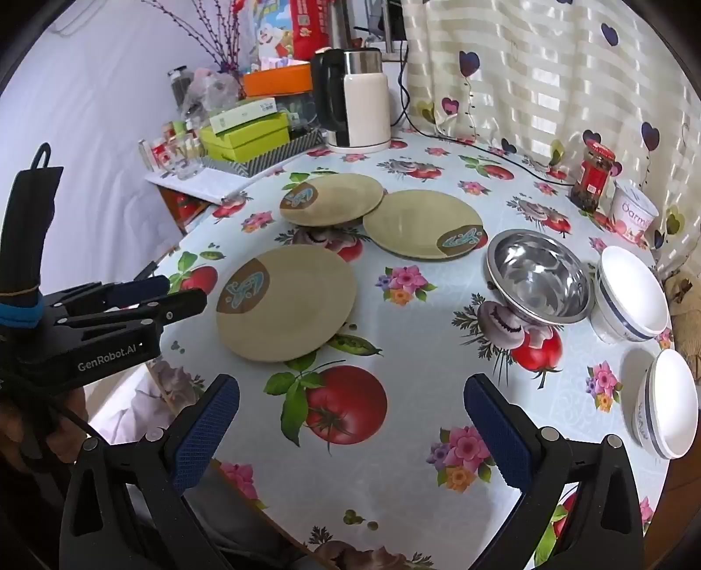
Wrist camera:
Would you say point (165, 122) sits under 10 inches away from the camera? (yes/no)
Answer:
No.
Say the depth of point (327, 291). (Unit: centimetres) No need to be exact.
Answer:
27 centimetres.
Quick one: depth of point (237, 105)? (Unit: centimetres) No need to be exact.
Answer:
57 centimetres.
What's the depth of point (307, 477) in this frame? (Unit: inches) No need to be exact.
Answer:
7 inches.
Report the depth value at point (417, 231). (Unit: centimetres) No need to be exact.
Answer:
31 centimetres.
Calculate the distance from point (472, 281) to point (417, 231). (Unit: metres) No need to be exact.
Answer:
0.09 metres.
